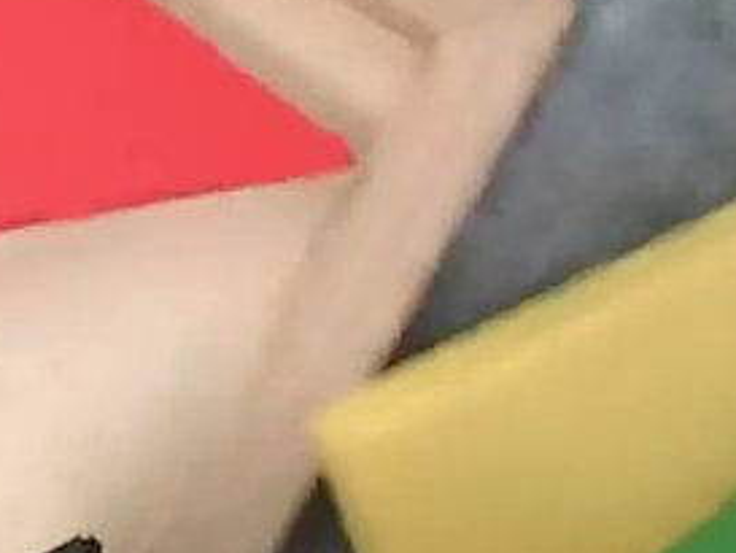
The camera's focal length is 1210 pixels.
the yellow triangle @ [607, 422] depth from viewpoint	0.118 meters.
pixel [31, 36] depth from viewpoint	0.110 meters.
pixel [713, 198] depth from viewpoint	0.133 meters.
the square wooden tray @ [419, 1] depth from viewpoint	0.117 meters.
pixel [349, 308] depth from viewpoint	0.121 meters.
